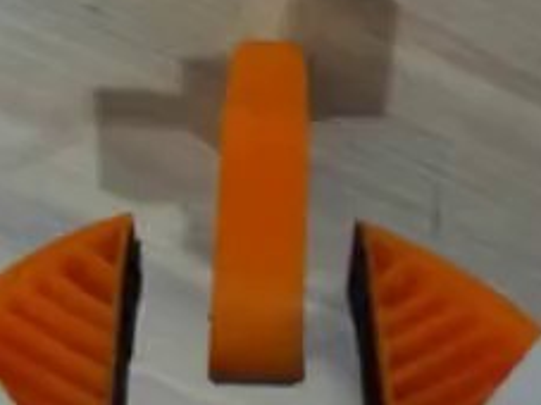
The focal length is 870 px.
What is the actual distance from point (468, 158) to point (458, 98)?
1.9 cm

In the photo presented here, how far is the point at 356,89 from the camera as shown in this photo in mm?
245

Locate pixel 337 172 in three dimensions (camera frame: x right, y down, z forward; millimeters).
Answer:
(20, -9, 259)

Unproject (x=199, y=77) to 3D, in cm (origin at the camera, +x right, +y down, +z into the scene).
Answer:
(-2.0, -3.5, 24.4)

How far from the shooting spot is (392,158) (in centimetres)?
25.6

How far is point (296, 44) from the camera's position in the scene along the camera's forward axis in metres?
0.24

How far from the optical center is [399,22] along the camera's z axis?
235mm

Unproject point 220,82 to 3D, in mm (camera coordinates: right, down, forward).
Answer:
(-14, -34, 244)

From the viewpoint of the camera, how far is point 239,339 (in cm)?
16.1

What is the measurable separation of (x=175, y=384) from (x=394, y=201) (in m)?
0.10

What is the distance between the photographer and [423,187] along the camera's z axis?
0.26 meters

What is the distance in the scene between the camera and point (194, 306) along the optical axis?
11.22 inches

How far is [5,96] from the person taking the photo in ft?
0.81

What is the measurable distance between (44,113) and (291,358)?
0.410 feet

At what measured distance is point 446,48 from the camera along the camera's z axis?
239 mm

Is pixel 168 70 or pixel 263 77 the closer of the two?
pixel 263 77

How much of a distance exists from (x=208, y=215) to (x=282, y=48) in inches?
2.56

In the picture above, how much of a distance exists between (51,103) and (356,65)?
8.7 cm
